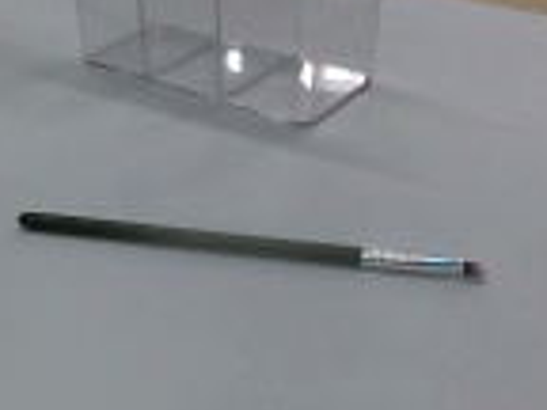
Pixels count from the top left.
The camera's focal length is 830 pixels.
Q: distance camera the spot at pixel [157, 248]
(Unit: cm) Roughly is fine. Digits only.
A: 27
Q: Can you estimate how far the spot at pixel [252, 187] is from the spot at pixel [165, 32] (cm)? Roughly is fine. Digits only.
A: 9
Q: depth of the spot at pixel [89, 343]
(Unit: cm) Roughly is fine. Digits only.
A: 23
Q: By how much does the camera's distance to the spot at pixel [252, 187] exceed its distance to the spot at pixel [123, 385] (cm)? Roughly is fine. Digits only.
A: 8
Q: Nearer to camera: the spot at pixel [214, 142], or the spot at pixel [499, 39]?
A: spot at pixel [214, 142]
